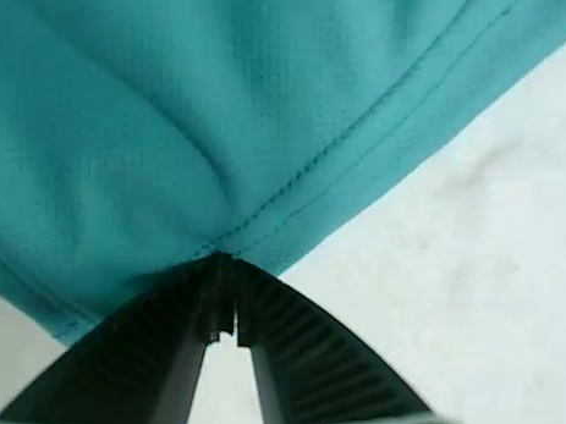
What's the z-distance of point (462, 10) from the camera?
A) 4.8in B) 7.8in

A

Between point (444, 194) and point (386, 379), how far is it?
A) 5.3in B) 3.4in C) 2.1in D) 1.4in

C

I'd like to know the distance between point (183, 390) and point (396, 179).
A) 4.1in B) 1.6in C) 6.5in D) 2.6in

D

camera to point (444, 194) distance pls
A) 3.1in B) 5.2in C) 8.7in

B

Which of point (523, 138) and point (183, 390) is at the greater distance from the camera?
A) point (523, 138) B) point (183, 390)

A

